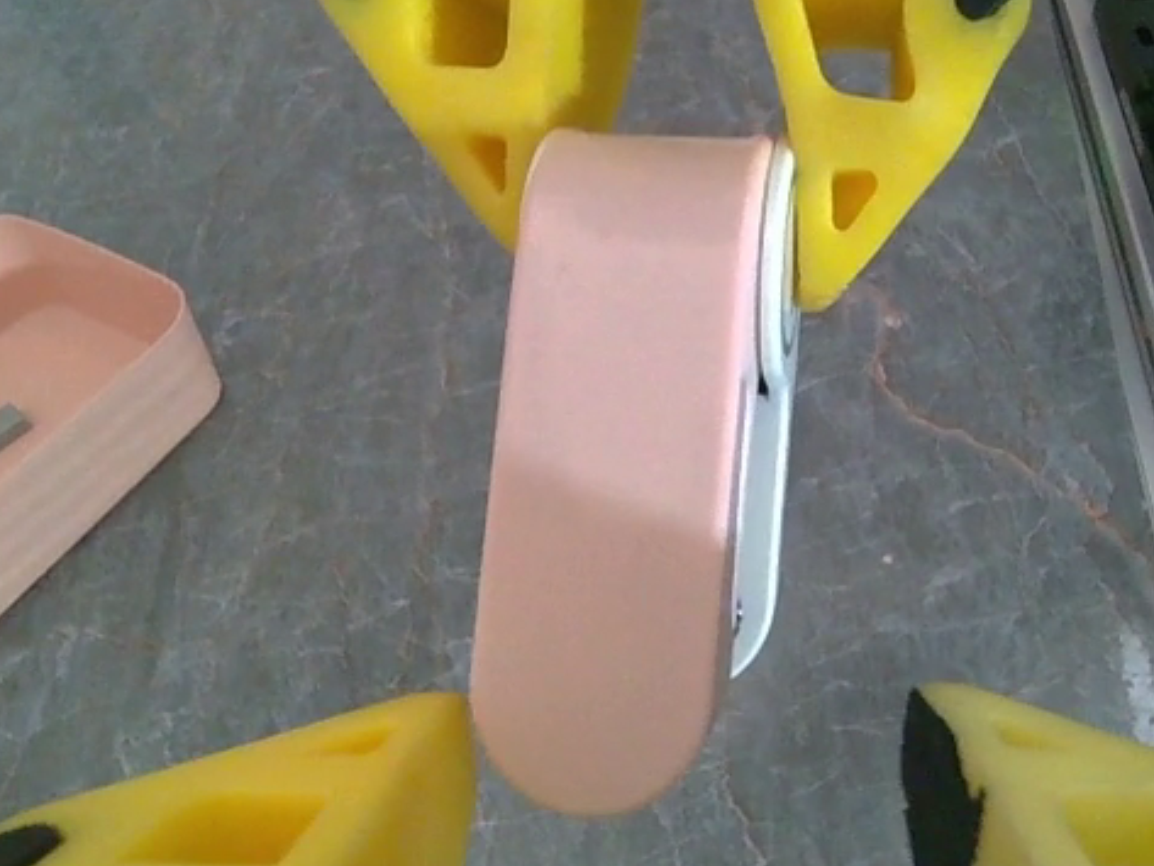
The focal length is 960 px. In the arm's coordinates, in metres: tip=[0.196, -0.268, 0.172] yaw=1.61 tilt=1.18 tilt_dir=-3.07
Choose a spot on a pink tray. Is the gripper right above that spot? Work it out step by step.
Pink tray: pixel (164, 352)
Spot straight below the gripper: (681, 737)
Gap right in the picture ≈ -0.182 m
Gap up in the picture ≈ 0.180 m
Picture right, in the arm's axes = (cos(yaw), sin(yaw)) = (cos(1.61), sin(1.61)) = (-0.039, 0.999)
Picture up, in the arm's axes = (-sin(yaw), cos(yaw)) = (-0.999, -0.039)
Move = gap right · picture right + gap up · picture up = -0.182 · (-0.039, 0.999) + 0.180 · (-0.999, -0.039) = (-0.173, -0.189) m
Goal = tip + move = (0.196, -0.268) + (-0.173, -0.189) = (0.023, -0.457) m
Length of the move = √((-0.173)² + (-0.189)²) = 0.256 m
Lined up (within 0.02 m)? 0.256 ≥ 0.02, so no
